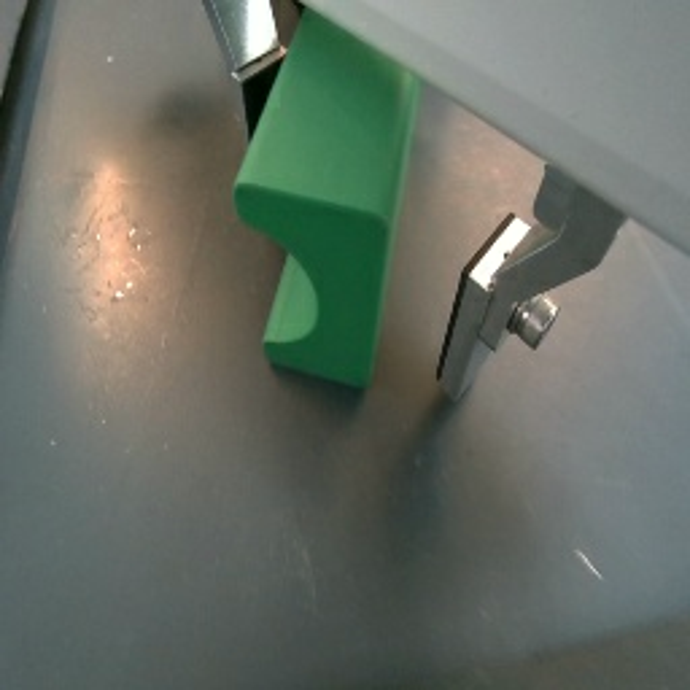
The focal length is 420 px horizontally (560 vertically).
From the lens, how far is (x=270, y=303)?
15.1 centimetres

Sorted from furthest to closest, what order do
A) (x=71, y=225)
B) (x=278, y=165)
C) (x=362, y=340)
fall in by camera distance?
1. (x=71, y=225)
2. (x=362, y=340)
3. (x=278, y=165)

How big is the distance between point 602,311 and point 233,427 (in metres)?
0.133

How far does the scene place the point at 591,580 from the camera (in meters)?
0.115

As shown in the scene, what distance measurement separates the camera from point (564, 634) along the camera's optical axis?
0.109 meters

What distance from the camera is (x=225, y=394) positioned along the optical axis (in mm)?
136

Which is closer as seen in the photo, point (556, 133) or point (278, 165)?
point (556, 133)

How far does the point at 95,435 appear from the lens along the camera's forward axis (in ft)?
0.428

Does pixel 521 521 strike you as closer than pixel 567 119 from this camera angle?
No

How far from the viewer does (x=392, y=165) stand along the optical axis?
94 mm

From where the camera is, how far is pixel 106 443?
130 millimetres

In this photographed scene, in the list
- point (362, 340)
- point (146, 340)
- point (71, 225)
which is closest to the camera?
point (362, 340)

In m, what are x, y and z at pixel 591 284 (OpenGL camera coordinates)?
(0.095, 0.017, -0.155)

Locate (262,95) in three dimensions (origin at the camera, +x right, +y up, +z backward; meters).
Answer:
(-0.027, 0.067, -0.150)

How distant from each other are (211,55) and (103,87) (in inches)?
2.07

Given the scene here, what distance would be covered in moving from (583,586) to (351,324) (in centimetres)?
8.3

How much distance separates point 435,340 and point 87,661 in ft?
0.400

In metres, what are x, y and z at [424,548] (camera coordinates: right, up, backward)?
(0.025, -0.043, -0.118)

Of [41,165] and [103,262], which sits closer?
[103,262]

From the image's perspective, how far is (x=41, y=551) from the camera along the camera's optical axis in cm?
11.7

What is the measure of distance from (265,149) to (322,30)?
0.042 m

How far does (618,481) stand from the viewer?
0.413 feet

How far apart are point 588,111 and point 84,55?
237 mm
